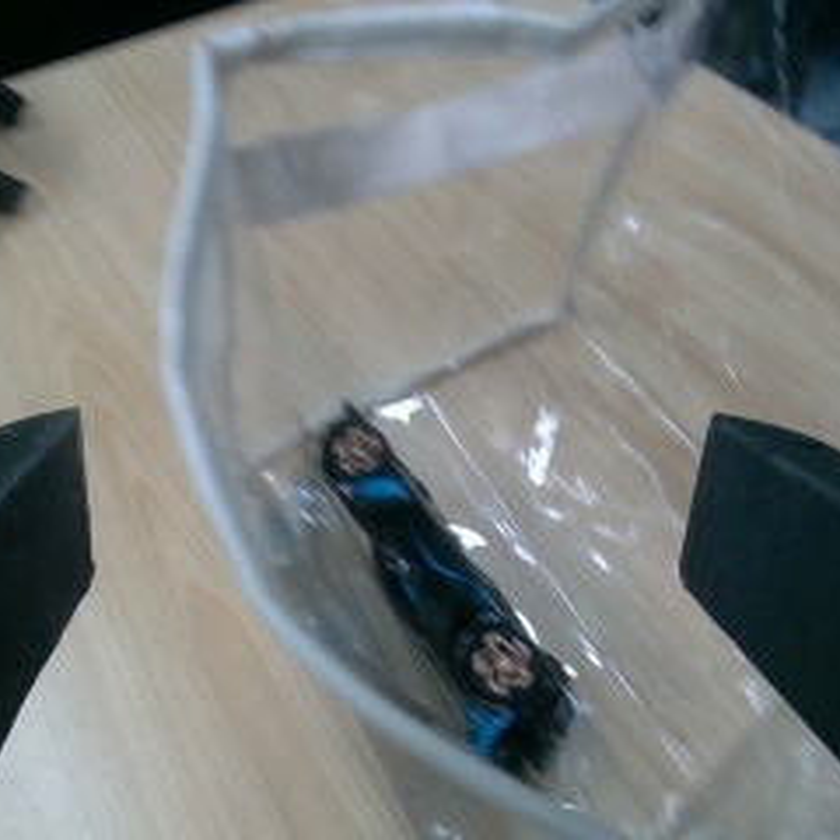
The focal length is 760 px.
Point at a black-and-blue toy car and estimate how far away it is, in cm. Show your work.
Location: (435, 586)
Edges: (345, 404), (548, 759)
Apparent size = √((548 - 345)² + (759 - 404)²) = 409 px
Physical size ≈ 14.3 cm
Depth = focal length · physical size / apparent size = 760 · 14.3 / 409 = 26.6 cm
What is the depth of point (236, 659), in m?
0.304
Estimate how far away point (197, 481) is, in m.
0.349
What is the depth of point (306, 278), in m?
0.427
